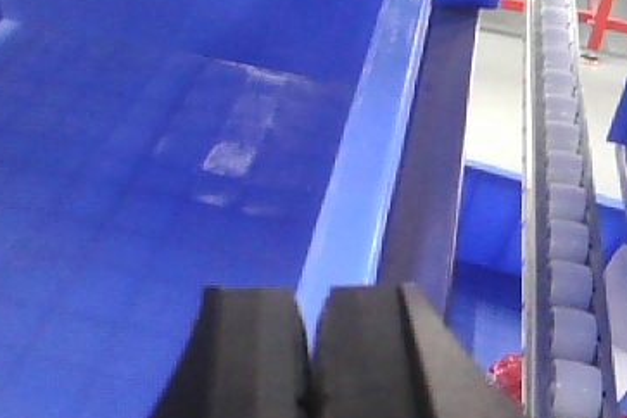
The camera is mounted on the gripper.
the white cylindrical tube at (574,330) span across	2.3 centimeters
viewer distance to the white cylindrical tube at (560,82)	64.9 centimeters
